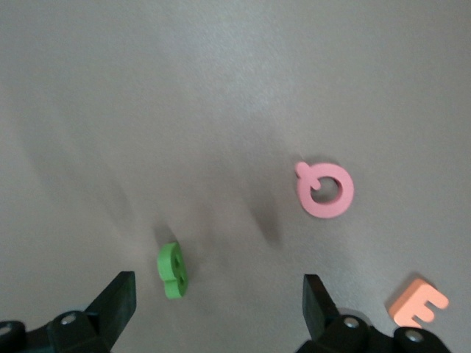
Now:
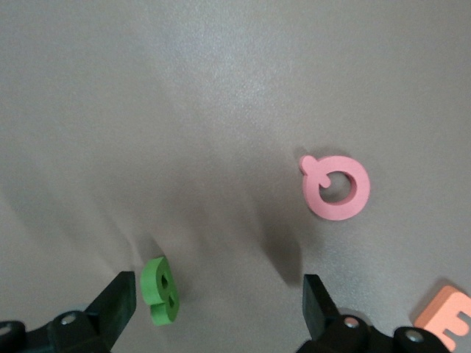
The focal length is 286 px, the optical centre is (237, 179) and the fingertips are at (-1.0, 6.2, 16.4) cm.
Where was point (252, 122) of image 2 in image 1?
[255, 131]
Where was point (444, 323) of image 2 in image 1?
[413, 311]
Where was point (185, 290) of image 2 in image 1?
[193, 270]
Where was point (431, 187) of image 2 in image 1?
[407, 193]
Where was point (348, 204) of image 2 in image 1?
[335, 204]
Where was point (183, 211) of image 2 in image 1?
[195, 204]
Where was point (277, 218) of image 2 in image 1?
[274, 214]
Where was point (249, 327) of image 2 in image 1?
[247, 307]
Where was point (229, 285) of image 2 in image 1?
[231, 269]
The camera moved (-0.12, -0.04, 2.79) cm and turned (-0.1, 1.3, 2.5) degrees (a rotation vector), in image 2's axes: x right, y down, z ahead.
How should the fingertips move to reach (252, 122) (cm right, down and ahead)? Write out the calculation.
Same point in image 1: (255, 131)
Lens distortion: small
Without the rotation = (255, 131) rotated by (0.1, -1.3, -2.5) degrees = (246, 130)
Shift in y = 130 - 122 = 8 px, too small to triangulate
Depth by eye ≈ 15.0 cm
Right of the camera = (x - centre x) · depth / focal length = (252 - 237) · 15.0 / 286 = 0.8 cm
Down from the camera = (y - centre y) · depth / focal length = (122 - 179) · 15.0 / 286 = -3.0 cm
From the fingertips = (right, down, depth) - fingertips = (0.8, -3.0, 15.0) - (-1.0, 6.2, 16.4) = (1.8, -9.2, -1.4) cm
Between the fingers? no
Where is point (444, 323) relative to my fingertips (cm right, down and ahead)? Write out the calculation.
Same point in image 1: (413, 311)
Lens distortion: small
Without the rotation = (413, 311) rotated by (0.1, -1.3, -2.5) degrees = (410, 301)
Shift in x = 410 - 444 = -34 px
Pixels from centre = 410 - 237 = 173 px
Depth = (focal length · move right - pixels from centre · move ahead) / shift = (286 · (-0.12) - 173 · 2.79) / (-34) = (-34.32 - 482.67) / (-34) = -516.99 / (-34) = 15.2 cm
Right of the camera ≈ 11.1 cm
Down from the camera ≈ 7.8 cm
From the fingertips = (right, down, depth) - fingertips = (11.1, 7.8, 15.2) - (-1.0, 6.2, 16.4) = (12.1, 1.6, -1.2) cm
Between the fingers? no
